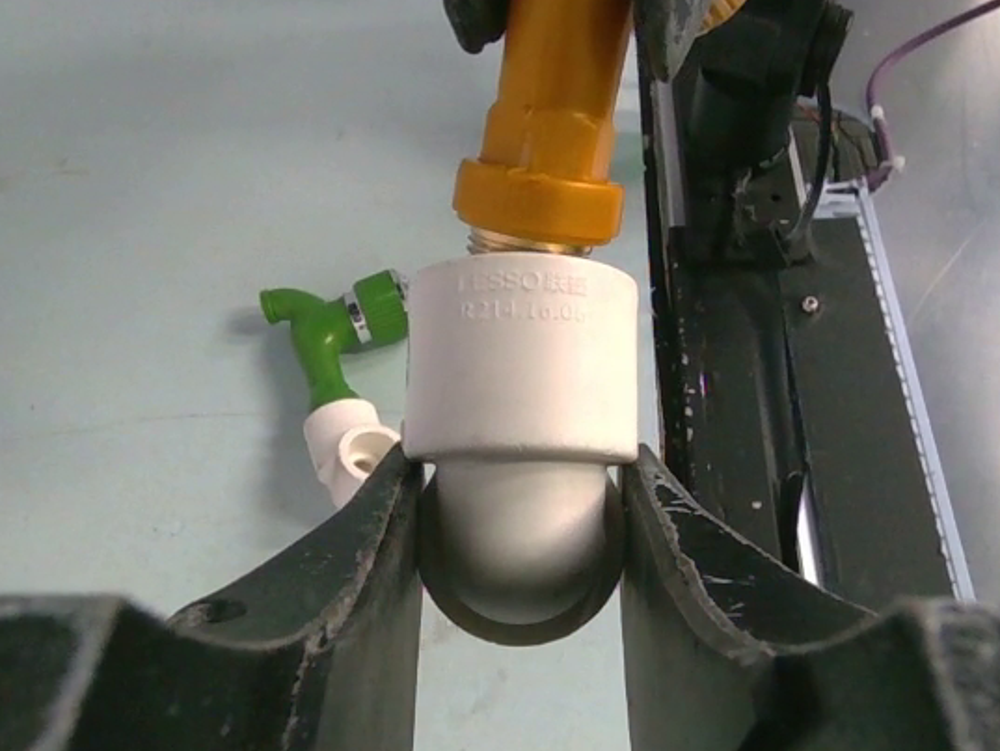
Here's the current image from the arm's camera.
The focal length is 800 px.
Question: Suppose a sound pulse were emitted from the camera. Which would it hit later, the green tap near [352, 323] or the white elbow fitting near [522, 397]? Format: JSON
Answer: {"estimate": "the green tap"}

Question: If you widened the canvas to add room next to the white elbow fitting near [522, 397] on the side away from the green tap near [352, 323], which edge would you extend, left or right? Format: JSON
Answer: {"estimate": "right"}

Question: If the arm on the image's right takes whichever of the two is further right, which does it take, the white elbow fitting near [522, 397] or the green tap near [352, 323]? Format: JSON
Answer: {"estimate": "the white elbow fitting"}

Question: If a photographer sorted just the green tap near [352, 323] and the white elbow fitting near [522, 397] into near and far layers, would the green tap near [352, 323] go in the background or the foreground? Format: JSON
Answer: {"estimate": "the background"}

